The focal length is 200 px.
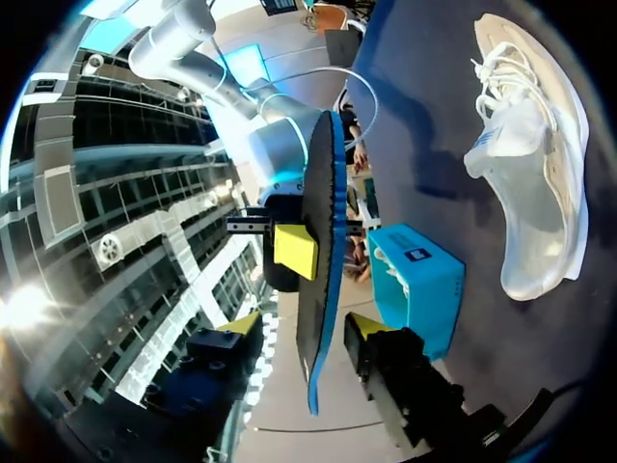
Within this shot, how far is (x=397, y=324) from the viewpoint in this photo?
23.47 inches

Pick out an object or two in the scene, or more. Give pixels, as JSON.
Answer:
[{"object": "shoe", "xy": [535, 154]}, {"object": "insole", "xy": [323, 241]}]

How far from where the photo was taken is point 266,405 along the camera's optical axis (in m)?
1.326

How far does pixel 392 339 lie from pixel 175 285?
558.6cm

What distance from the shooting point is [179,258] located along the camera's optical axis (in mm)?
4121

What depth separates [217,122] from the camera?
1.573m

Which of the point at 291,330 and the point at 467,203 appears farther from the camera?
the point at 291,330

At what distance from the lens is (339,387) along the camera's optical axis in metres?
1.396

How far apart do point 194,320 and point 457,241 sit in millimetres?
5855

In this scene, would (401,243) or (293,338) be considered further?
(293,338)

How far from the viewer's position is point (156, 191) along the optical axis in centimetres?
416.6

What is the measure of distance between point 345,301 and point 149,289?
14.184 feet

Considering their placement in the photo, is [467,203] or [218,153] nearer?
[467,203]

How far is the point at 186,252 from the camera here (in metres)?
4.332

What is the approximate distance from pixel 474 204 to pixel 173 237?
201.06 inches

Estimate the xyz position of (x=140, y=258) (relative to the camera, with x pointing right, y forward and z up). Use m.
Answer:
(-3.821, 3.514, -0.515)

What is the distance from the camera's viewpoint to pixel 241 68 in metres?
1.247

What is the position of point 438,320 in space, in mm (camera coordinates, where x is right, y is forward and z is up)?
(294, 359, -188)
